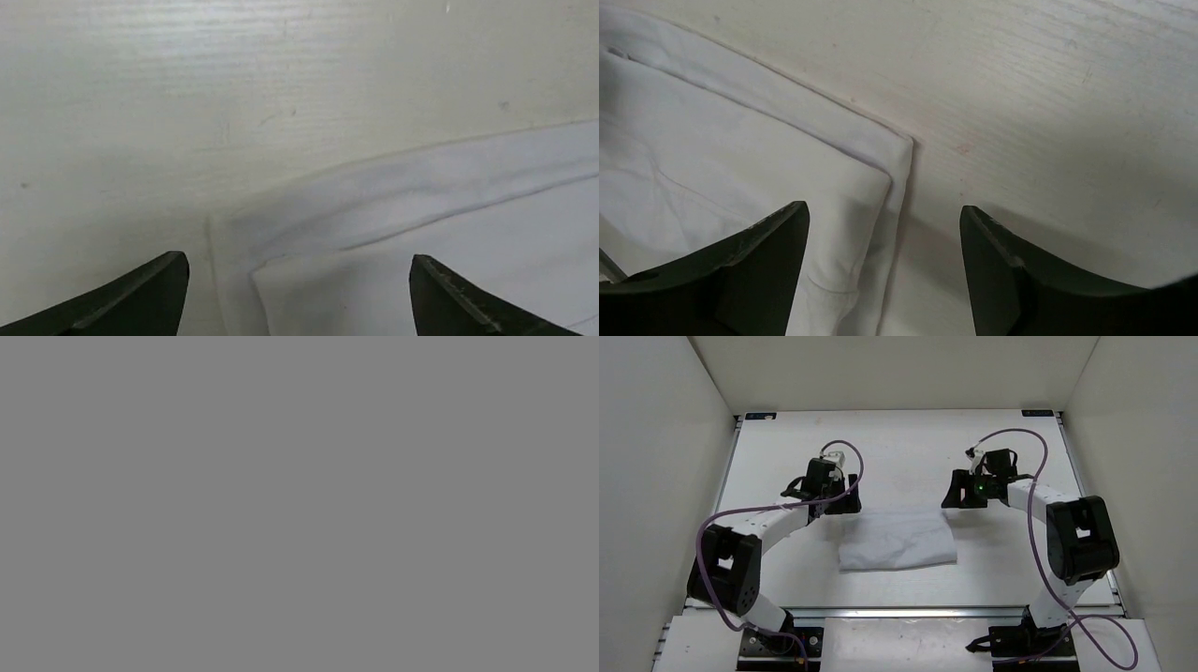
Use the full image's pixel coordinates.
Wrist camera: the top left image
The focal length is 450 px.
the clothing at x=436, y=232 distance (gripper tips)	95 mm.
